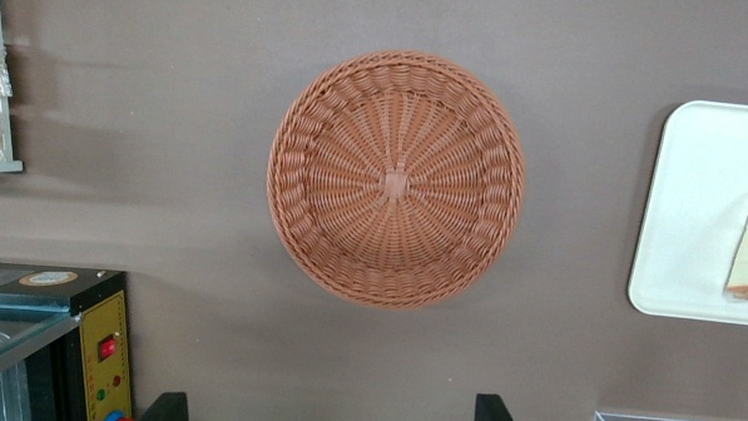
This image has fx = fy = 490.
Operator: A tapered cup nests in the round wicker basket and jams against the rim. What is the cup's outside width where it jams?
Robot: roughly 11 in
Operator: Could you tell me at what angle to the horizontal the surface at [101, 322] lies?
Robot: roughly 90°
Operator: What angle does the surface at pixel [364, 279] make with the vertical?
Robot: roughly 37°
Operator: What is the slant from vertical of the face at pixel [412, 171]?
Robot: roughly 89°
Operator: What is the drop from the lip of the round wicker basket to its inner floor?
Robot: roughly 2 in
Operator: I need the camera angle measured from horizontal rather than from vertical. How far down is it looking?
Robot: roughly 82°
